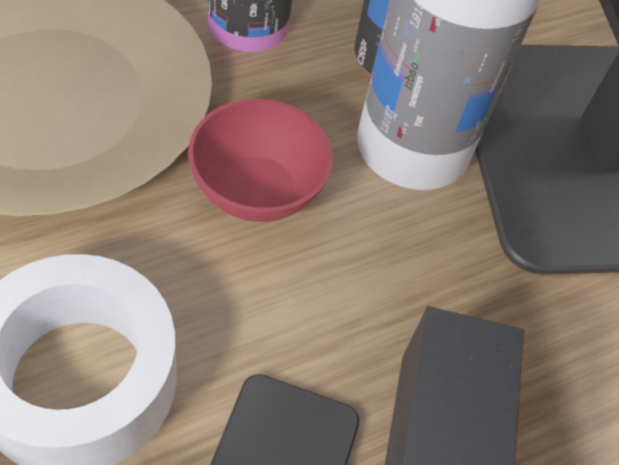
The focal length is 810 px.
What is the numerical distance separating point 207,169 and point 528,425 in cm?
27.0

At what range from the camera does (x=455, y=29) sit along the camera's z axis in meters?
0.467

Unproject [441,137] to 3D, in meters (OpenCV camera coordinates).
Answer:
(0.089, -0.064, 0.543)

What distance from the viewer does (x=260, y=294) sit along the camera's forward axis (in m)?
0.529

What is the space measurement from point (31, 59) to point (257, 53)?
6.85 inches

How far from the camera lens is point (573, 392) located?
20.27 inches

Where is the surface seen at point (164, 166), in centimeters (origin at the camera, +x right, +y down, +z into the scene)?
(-9.8, -4.5, 55.0)

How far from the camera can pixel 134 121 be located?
23.32 inches

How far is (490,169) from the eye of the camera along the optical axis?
59.8 cm

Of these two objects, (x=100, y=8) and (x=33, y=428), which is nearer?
(x=33, y=428)

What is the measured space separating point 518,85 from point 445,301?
8.32 inches

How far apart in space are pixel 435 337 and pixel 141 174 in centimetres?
23.0

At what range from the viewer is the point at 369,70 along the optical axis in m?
0.643

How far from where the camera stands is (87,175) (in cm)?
55.4

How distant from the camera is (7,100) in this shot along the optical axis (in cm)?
59.0

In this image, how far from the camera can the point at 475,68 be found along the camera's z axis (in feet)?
1.612

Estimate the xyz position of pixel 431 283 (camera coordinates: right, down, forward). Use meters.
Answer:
(0.083, 0.034, 0.548)

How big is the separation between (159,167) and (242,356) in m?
0.143

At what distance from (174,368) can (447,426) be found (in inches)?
6.19
